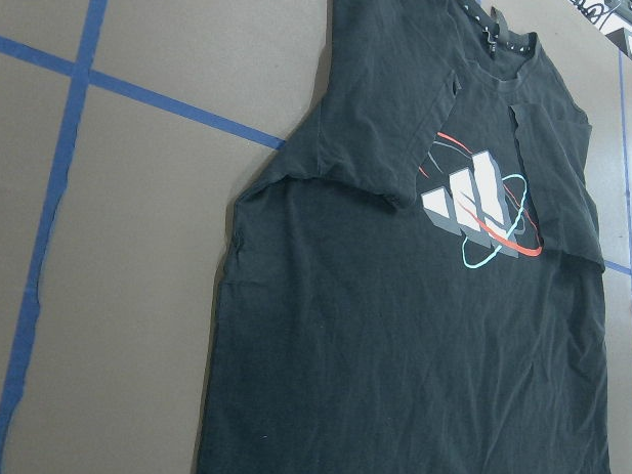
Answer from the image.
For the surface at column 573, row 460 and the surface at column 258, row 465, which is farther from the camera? the surface at column 573, row 460
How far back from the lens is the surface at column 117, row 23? about 0.32 meters
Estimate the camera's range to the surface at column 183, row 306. about 0.32 meters
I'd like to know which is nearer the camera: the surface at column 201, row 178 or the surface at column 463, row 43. the surface at column 201, row 178
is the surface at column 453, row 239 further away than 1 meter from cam no
